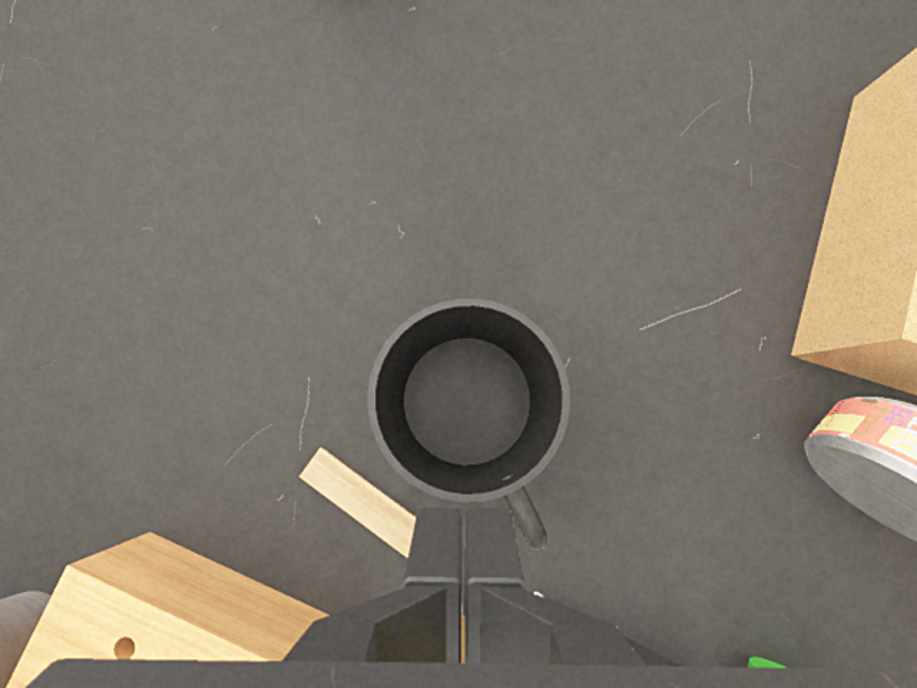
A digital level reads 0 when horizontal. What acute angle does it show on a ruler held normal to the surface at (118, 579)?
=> 1 degree
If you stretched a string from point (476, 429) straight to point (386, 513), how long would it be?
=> 7.3 centimeters
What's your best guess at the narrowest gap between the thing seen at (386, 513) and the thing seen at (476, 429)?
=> 3.3 centimeters
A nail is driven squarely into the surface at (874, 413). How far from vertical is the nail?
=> 70 degrees
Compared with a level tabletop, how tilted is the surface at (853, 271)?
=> 90 degrees
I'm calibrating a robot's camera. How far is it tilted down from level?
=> 83 degrees
